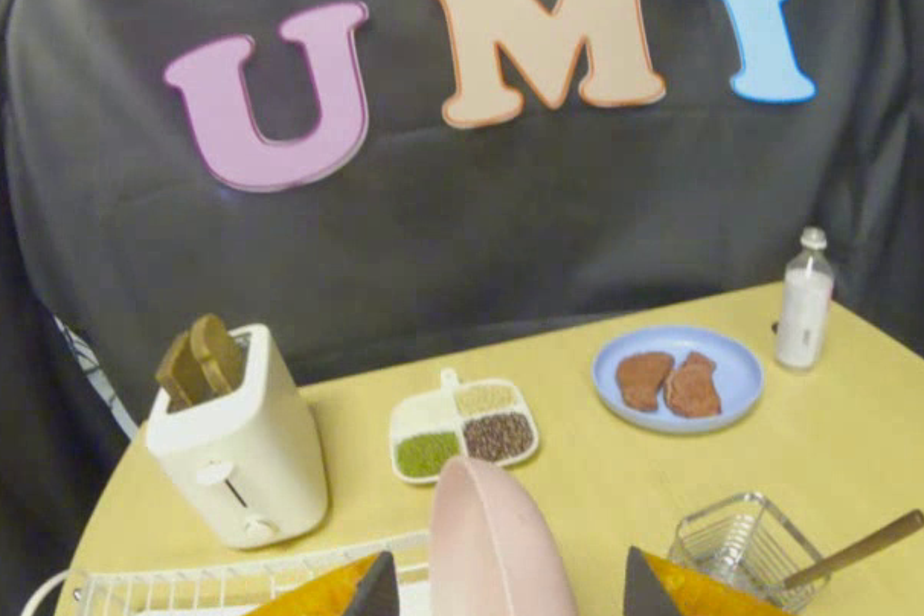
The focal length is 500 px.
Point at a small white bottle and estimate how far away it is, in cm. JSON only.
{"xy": [808, 275], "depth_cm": 52.8}
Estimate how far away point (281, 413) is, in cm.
41.8
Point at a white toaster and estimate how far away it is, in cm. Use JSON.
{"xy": [240, 450], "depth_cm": 35.7}
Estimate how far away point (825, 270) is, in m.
0.525
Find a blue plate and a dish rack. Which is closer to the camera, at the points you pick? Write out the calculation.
Blue plate: at (667, 339), depth ≈ 67.8 cm
Dish rack: at (171, 595), depth ≈ 34.9 cm
Comparison: 34.9 < 67.8
Closer to the camera: dish rack
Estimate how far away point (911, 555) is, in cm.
31.4
